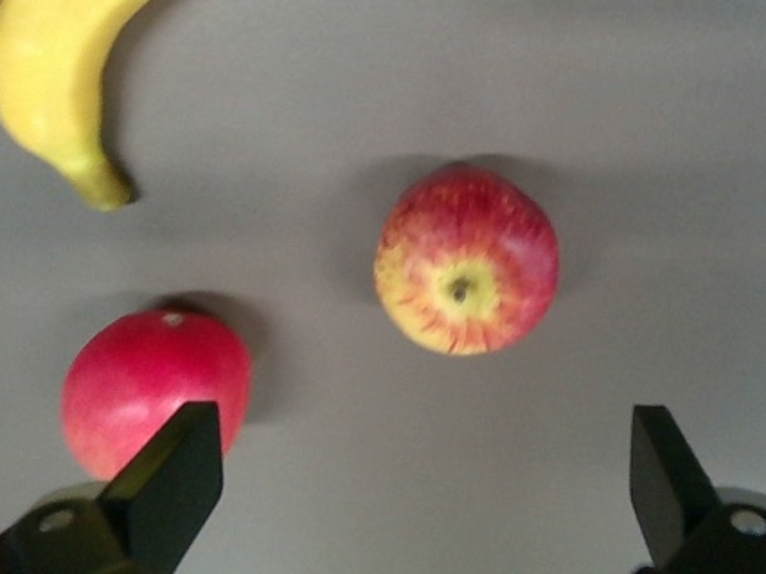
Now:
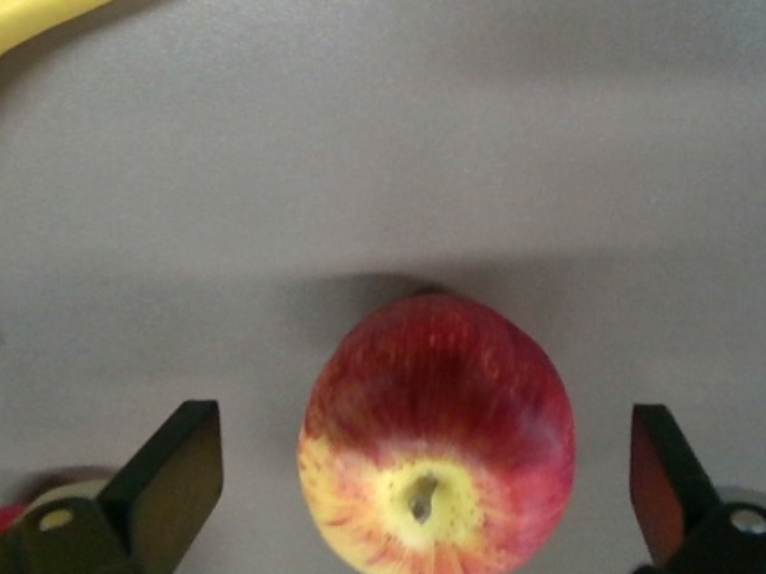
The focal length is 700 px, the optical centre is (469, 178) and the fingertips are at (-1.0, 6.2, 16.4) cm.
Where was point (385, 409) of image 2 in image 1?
[440, 228]
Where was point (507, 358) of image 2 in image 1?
[518, 202]
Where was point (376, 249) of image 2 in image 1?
[422, 136]
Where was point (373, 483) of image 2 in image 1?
[429, 275]
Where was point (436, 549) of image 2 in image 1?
[467, 323]
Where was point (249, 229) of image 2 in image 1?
[332, 119]
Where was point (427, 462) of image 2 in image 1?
[465, 263]
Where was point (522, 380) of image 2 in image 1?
[527, 215]
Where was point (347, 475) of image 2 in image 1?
[413, 270]
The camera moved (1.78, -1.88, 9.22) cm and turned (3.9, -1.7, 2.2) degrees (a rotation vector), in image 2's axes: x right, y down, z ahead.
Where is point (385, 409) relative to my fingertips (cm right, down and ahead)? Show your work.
Same point in image 1: (440, 228)
Lens distortion: small
Corrected for the turn = (440, 228) rotated by (-3.9, 1.7, -2.2) degrees = (464, 277)
Shift in y = 277 - 409 = -132 px
Pixels from centre = 277 - 178 = 99 px
Depth = (focal length · move down - pixels from centre · move ahead) / shift = (700 · (-1.88) - 99 · 9.22) / (-132) = (-1316 - 912.78) / (-132) = -2228.78 / (-132) = 16.9 cm
Right of the camera = (x - centre x) · depth / focal length = (385 - 469) · 16.9 / 700 = -2.0 cm
Down from the camera = (y - centre y) · depth / focal length = (409 - 178) · 16.9 / 700 = 5.6 cm
From the fingertips = (right, down, depth) - fingertips = (-2.0, 5.6, 16.9) - (-1.0, 6.2, 16.4) = (-1.0, -0.6, 0.5) cm
Would the fingertips close on that exact spot? maybe
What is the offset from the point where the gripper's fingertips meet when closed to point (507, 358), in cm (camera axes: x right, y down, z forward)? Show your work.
Same point in image 1: (518, 202)
Lens distortion: small
Corrected for the turn = (518, 202) rotated by (-3.9, 1.7, -2.2) degrees = (541, 248)
Shift in y = 248 - 358 = -110 px
Pixels from centre = 248 - 178 = 70 px
Depth = (focal length · move down - pixels from centre · move ahead) / shift = (700 · (-1.88) - 70 · 9.22) / (-110) = (-1316 - 645.4) / (-110) = -1961.4 / (-110) = 17.8 cm
Right of the camera = (x - centre x) · depth / focal length = (507 - 469) · 17.8 / 700 = 1.0 cm
Down from the camera = (y - centre y) · depth / focal length = (358 - 178) · 17.8 / 700 = 4.6 cm
From the fingertips = (right, down, depth) - fingertips = (1.0, 4.6, 17.8) - (-1.0, 6.2, 16.4) = (2.0, -1.6, 1.4) cm
Would the fingertips close on that exact spot? no
